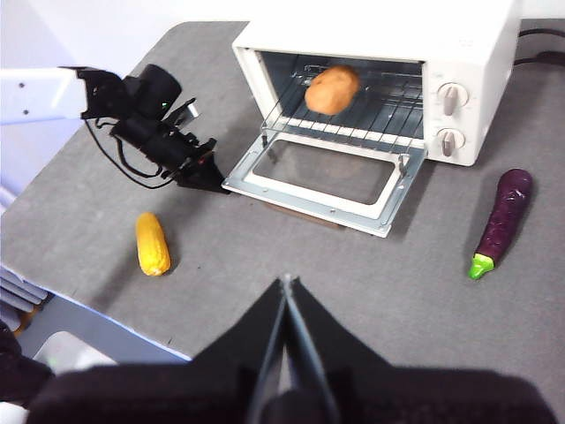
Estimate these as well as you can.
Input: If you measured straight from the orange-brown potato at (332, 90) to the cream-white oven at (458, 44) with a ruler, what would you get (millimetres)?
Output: 188mm.
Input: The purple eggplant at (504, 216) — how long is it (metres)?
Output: 0.150m.
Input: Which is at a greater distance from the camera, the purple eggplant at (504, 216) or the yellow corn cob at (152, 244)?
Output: The yellow corn cob.
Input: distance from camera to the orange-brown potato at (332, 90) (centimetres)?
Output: 59.3cm.
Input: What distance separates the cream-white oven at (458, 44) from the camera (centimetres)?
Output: 45.6cm.
